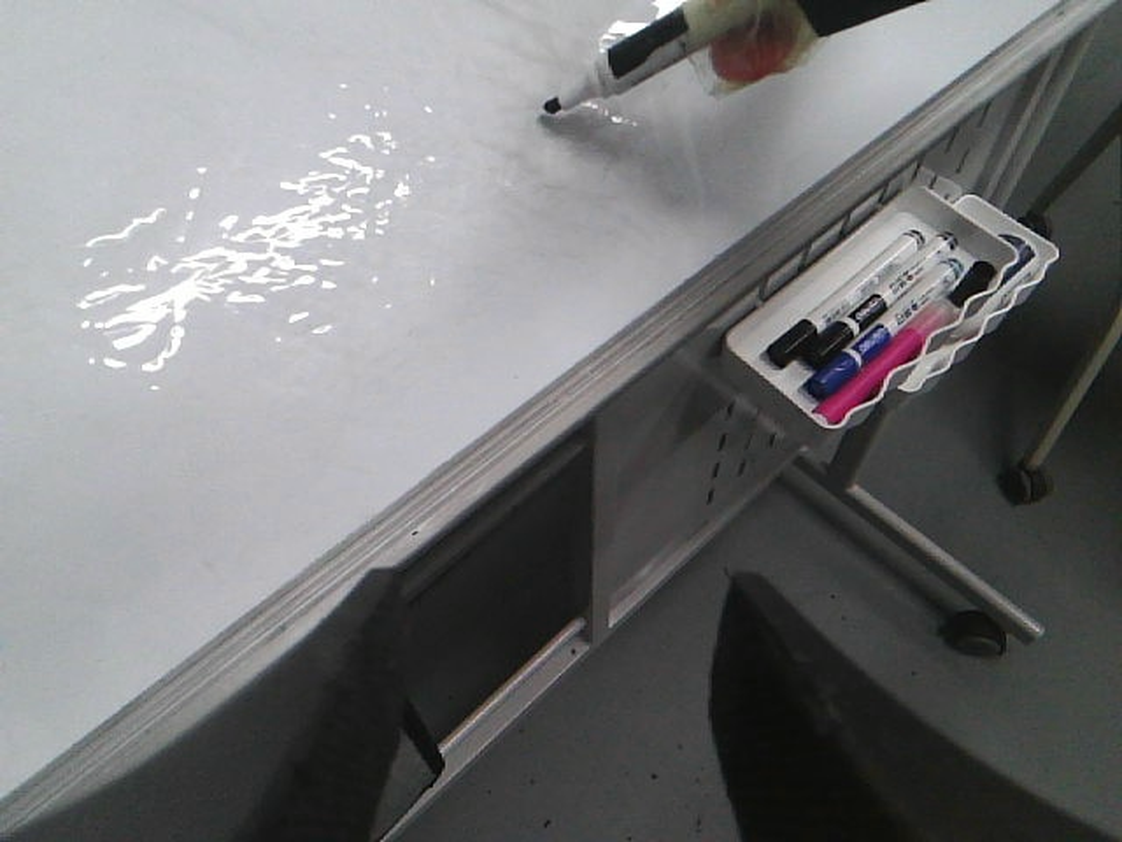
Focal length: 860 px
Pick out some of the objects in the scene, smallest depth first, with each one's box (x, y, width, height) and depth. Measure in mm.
- white plastic tray: [726, 186, 331, 260], 488 mm
- blue marker: [805, 258, 189, 142], 507 mm
- pink marker: [815, 300, 144, 125], 534 mm

